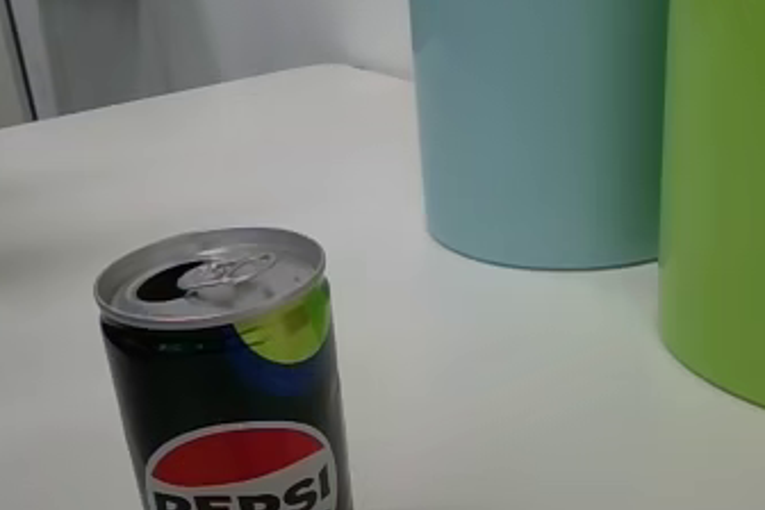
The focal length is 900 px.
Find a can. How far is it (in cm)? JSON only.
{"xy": [226, 381], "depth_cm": 18.3}
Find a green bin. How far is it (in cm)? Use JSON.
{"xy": [750, 174], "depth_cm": 28.0}
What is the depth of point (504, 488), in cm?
28.1
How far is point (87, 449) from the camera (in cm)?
33.0
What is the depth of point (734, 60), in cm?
27.4
